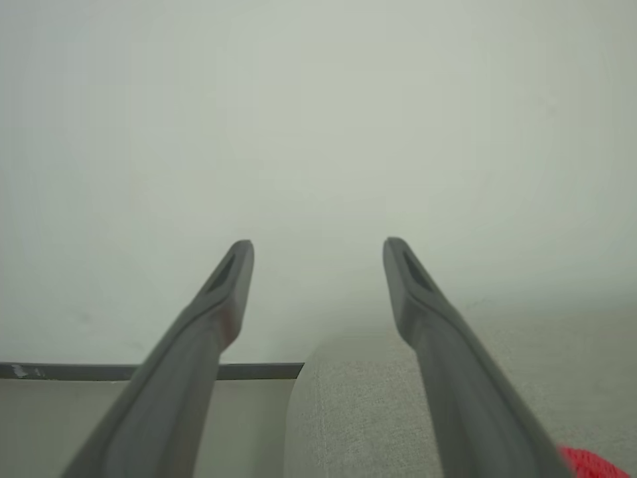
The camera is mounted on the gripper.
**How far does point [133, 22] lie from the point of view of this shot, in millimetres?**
451

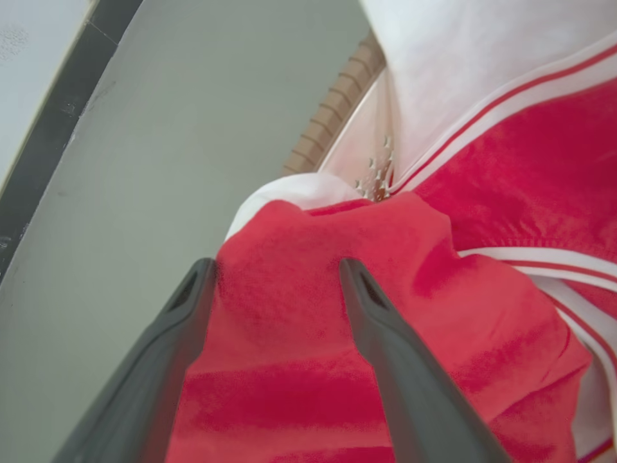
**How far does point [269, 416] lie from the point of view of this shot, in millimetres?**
110

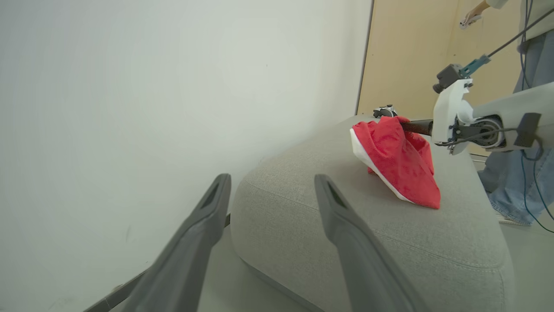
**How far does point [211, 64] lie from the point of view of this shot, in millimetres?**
656

